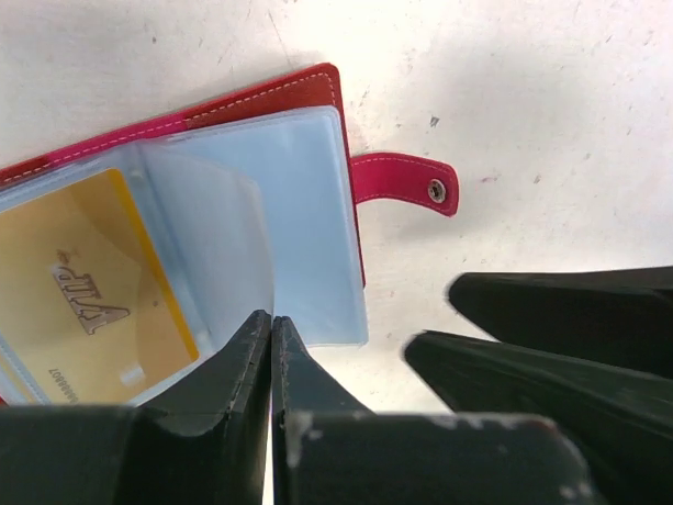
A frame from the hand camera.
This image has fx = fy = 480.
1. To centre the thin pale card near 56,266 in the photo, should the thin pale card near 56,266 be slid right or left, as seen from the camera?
Right
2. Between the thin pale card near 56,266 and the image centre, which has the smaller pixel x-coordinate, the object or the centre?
The object
